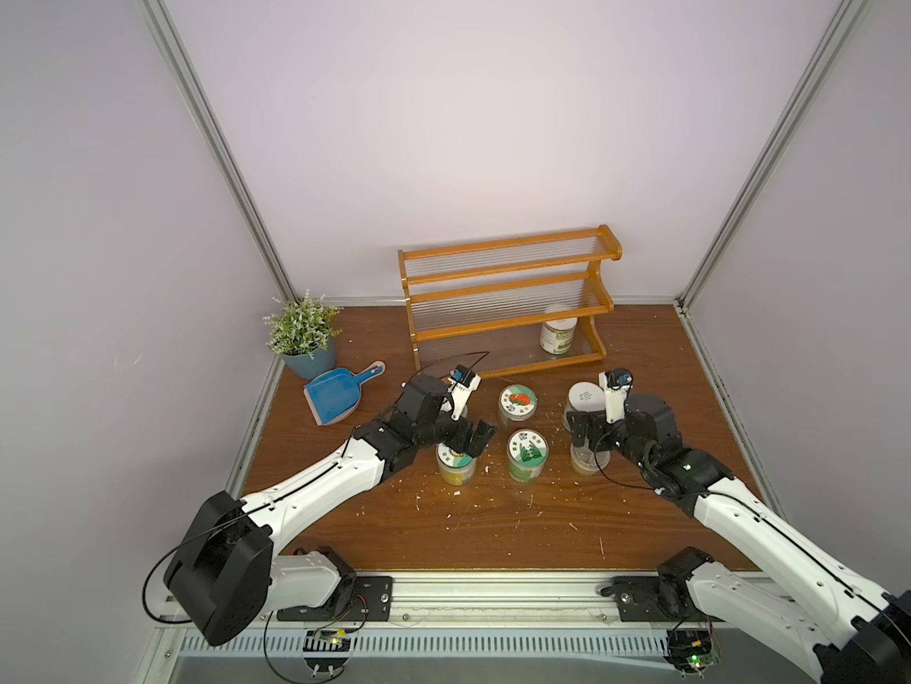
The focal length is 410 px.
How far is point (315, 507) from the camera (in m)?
0.489
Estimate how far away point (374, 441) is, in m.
0.598
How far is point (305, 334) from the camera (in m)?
0.962
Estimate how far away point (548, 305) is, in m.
1.022
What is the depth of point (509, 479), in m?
0.891
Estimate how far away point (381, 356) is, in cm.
111.5
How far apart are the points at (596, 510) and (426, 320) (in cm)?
55.7
